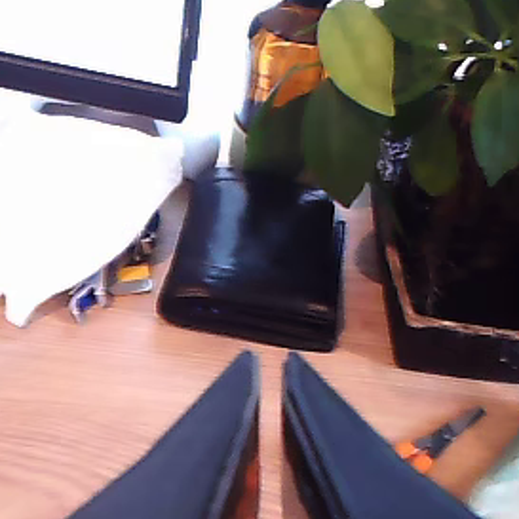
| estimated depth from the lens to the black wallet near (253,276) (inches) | 17.9 |
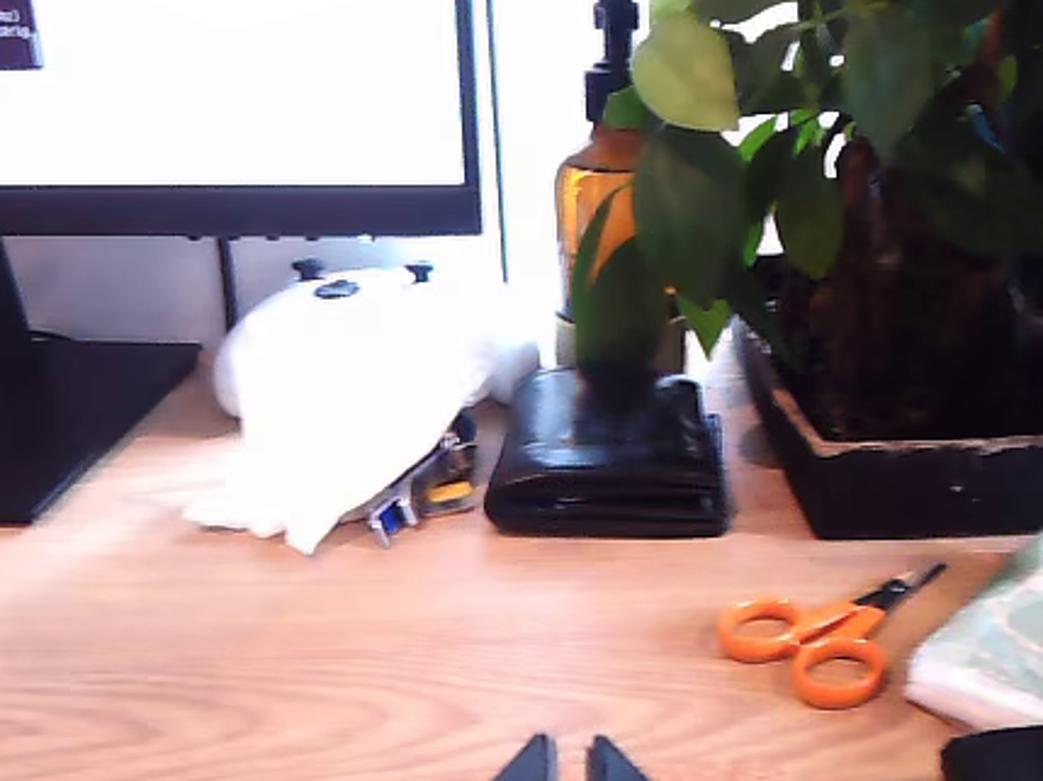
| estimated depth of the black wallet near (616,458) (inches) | 17.1 |
